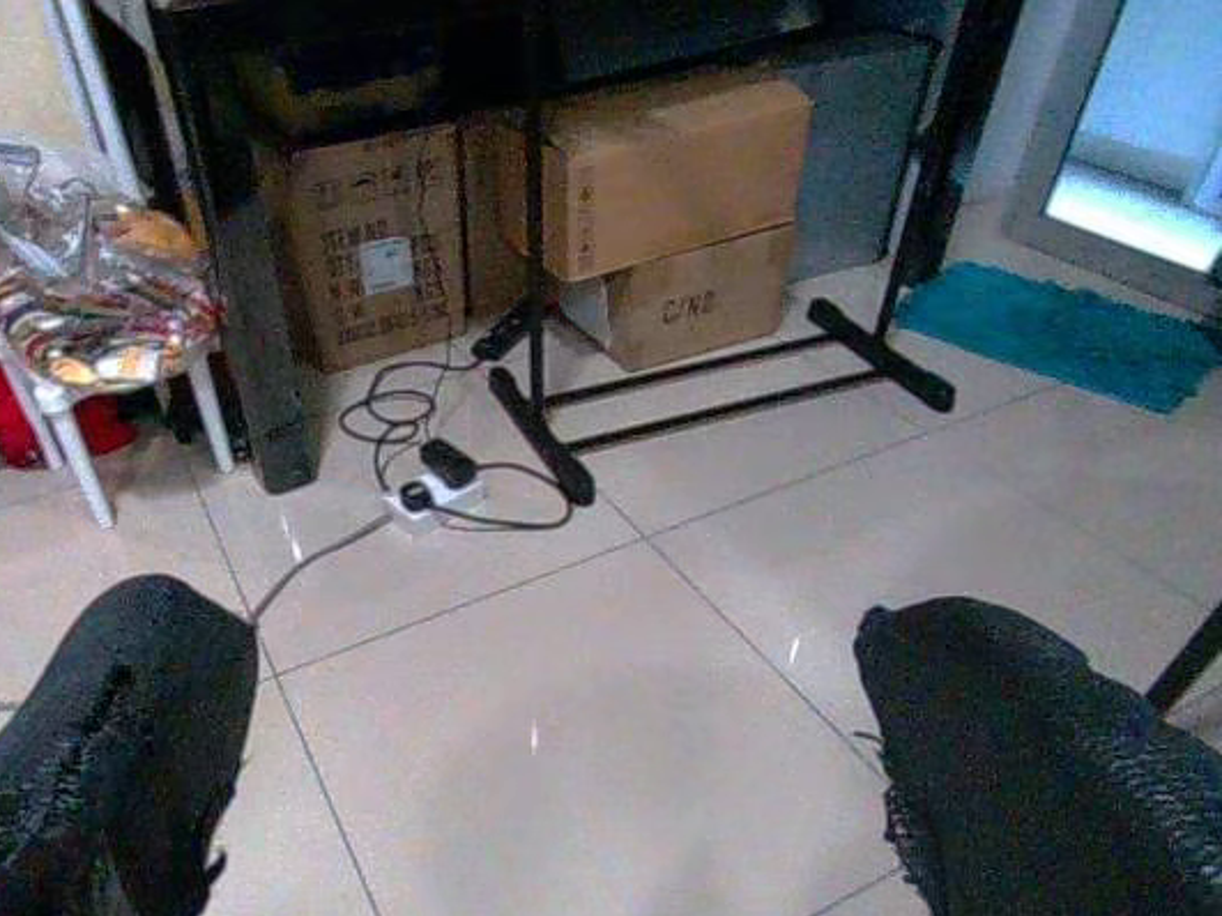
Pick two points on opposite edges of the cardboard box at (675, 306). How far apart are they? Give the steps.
Real size ≈ 33.9 cm
Opposite edges: (587, 331), (785, 277)
Apparent size = √((785 − 587)² + (331 − 277)²) = 205 px
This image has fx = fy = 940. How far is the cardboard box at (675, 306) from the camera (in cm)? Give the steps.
Depth = focal length × real size ÷ apparent size = 940 × 33.9 ÷ 205 = 155.4 cm
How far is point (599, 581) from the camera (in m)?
1.224
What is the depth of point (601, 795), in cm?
99.9
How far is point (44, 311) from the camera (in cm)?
117.0
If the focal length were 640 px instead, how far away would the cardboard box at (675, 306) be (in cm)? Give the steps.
Depth = focal length × real size ÷ apparent size = 640 × 33.9 ÷ 205 = 105.8 cm
